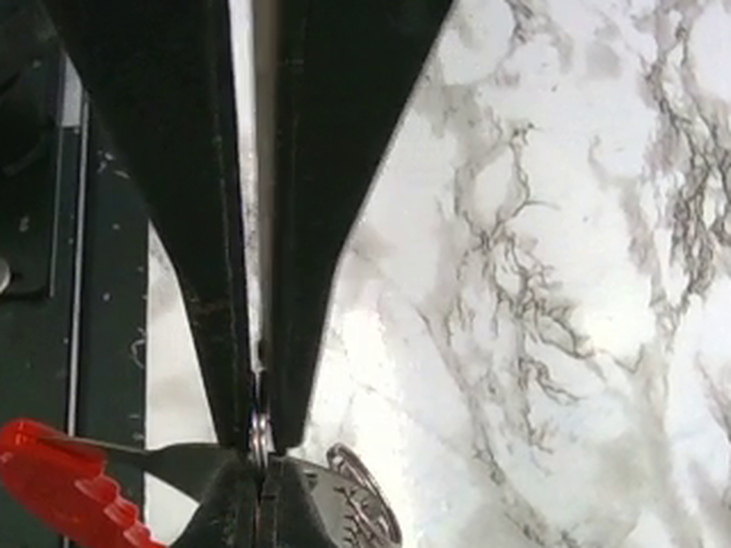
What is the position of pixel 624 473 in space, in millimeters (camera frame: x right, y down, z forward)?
(128, 99, 445)

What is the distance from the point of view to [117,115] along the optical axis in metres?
0.096

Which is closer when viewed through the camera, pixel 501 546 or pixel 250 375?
pixel 250 375

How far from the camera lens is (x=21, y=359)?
441mm

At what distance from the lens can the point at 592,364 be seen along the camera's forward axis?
1.549ft

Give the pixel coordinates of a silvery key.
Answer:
[364,508]

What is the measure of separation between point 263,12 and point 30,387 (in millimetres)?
377

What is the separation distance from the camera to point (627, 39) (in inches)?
22.88

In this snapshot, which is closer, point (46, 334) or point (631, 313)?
point (46, 334)

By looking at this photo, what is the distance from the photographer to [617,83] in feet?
1.849

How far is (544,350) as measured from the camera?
0.473 metres

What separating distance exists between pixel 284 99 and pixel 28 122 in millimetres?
413

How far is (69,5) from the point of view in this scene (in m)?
0.085

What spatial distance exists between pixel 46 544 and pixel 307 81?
1.197 ft

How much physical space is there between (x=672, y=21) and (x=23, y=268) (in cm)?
42.1

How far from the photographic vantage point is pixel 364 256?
0.489m

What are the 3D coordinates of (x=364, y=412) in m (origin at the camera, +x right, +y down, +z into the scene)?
(-0.001, 0.069, 0.447)

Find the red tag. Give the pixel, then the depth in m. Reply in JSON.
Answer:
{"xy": [71, 489], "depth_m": 0.187}

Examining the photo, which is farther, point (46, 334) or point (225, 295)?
point (46, 334)
